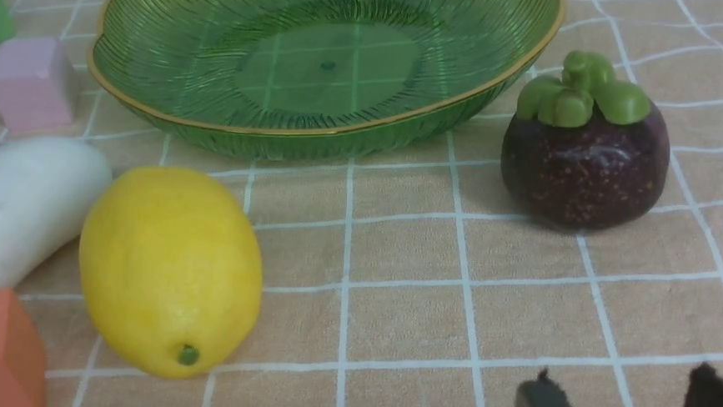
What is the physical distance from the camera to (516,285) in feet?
0.973

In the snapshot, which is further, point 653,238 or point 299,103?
point 299,103

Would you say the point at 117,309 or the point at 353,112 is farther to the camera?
the point at 353,112

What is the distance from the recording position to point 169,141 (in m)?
0.394

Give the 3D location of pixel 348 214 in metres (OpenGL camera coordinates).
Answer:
(-0.006, -0.005, -0.337)

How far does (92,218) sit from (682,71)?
0.303 m

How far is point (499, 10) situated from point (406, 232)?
172 millimetres

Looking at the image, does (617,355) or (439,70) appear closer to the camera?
(617,355)

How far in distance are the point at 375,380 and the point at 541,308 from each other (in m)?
0.070

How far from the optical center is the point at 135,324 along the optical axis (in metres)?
0.234

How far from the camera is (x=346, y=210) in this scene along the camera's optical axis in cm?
34.0

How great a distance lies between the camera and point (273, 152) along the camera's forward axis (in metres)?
0.348

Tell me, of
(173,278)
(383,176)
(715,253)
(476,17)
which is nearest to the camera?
(173,278)

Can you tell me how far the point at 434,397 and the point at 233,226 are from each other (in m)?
0.091

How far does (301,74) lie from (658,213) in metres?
0.209

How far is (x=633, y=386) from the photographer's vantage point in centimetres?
25.7

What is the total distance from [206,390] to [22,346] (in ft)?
0.218

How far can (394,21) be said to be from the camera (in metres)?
0.471

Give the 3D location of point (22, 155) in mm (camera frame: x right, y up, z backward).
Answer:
(-139, 20, -308)

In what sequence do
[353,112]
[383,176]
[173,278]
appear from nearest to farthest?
[173,278], [383,176], [353,112]

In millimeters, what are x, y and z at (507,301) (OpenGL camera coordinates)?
(56, -38, -291)

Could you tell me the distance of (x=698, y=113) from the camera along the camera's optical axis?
1.225 ft

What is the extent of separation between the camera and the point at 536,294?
0.293 meters
